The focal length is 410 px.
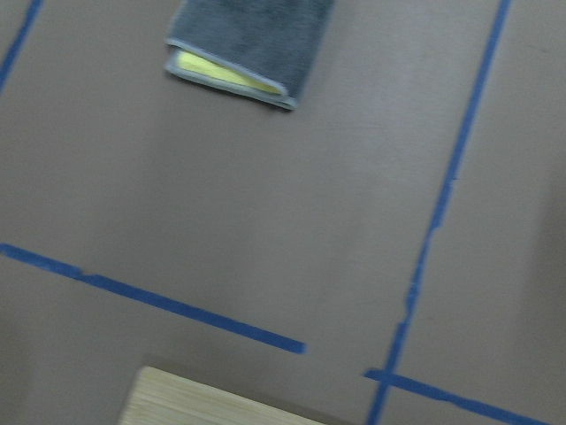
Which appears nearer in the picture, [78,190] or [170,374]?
[170,374]

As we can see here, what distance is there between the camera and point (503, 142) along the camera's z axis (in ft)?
1.201

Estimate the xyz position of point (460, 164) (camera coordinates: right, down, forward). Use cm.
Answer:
(15.6, -4.1, 36.1)

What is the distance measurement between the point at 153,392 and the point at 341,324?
15.7 centimetres

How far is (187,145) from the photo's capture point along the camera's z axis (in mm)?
351

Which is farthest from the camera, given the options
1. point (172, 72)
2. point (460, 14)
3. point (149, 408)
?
point (460, 14)

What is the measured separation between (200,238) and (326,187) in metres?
0.116

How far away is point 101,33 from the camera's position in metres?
0.361

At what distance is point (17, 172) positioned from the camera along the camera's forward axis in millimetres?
340

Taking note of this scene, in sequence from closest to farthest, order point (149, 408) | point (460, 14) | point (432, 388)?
point (149, 408), point (432, 388), point (460, 14)

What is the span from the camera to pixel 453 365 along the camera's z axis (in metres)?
0.338

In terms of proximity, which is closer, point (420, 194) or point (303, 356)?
point (303, 356)

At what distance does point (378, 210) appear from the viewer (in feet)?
1.155

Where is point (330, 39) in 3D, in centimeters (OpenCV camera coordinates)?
(4.2, -15.6, 37.2)

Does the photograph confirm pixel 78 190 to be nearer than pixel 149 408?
No

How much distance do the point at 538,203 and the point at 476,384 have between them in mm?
165

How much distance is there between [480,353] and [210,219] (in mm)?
252

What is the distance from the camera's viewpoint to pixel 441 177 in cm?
35.9

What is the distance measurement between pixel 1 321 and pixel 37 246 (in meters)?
0.065

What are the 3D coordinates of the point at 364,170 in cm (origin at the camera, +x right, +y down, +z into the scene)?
(7.0, -3.5, 35.6)

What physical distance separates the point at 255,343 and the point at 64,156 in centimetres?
22.4

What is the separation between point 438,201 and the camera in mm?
356

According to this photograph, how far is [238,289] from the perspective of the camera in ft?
1.108
